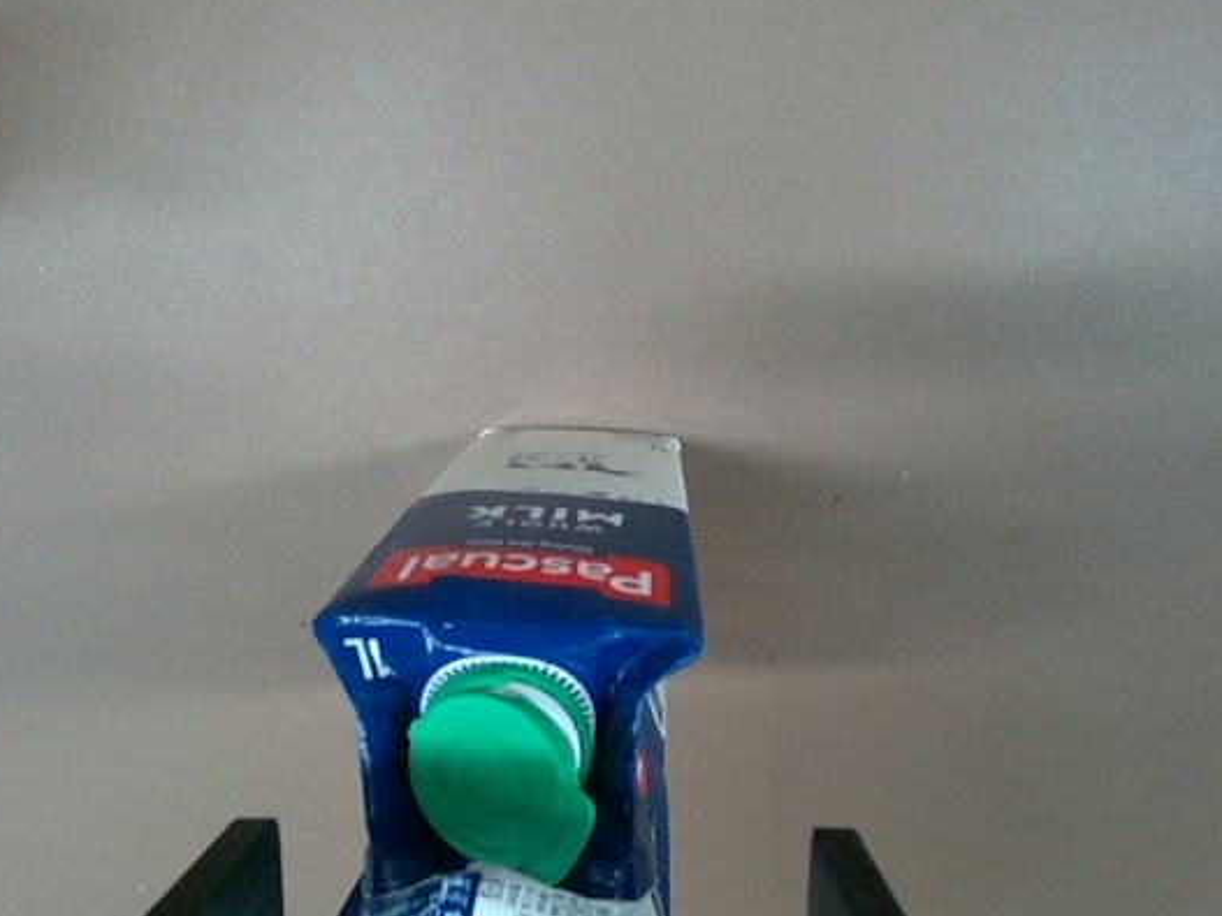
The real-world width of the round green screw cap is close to 30 mm.
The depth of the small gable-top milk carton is 145 mm.
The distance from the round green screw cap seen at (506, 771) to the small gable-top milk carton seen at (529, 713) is 11 mm.
